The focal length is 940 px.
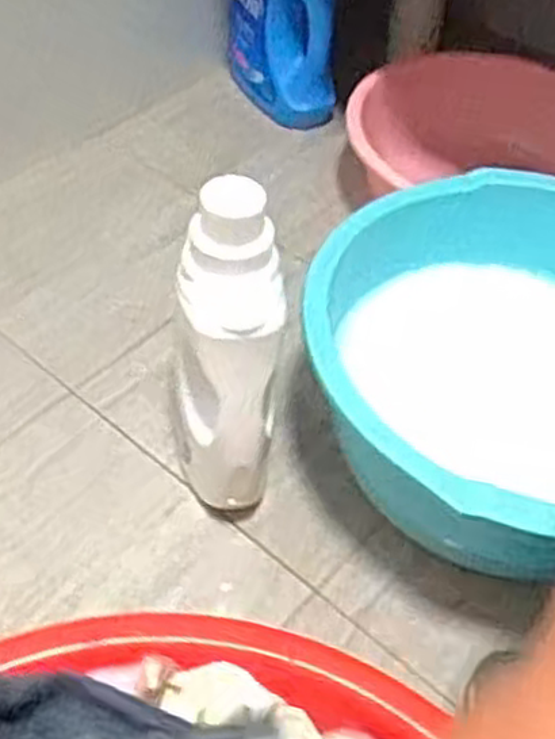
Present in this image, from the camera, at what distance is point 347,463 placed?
0.80 m

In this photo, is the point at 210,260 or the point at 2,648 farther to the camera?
the point at 210,260

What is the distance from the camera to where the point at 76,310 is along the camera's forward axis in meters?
0.94

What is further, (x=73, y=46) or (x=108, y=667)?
(x=73, y=46)

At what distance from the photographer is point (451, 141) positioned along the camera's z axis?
1126 mm

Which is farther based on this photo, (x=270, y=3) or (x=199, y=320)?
(x=270, y=3)

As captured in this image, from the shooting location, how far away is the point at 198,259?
0.65 m

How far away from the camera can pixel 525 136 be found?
3.625 ft

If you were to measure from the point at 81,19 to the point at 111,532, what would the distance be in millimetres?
623

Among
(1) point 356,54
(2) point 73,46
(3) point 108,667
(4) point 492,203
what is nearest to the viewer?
(3) point 108,667

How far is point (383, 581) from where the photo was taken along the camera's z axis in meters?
0.77

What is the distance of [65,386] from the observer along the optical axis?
2.859 feet

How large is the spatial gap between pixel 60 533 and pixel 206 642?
27.6 centimetres

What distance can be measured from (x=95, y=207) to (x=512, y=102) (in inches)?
19.66

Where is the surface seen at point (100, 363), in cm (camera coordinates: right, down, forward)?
(-16.9, -0.6, 89.0)

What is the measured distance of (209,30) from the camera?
1116 mm

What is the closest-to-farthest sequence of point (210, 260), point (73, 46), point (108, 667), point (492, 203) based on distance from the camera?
1. point (108, 667)
2. point (210, 260)
3. point (492, 203)
4. point (73, 46)

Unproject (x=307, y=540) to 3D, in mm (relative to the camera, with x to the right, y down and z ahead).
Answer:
(24, 140, 785)

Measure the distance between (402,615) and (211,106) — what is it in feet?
2.18

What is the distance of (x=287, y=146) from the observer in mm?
1126

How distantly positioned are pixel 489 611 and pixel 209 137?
635 mm

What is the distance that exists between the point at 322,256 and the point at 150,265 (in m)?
0.30

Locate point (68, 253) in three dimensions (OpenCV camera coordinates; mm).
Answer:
(-225, -125, 992)
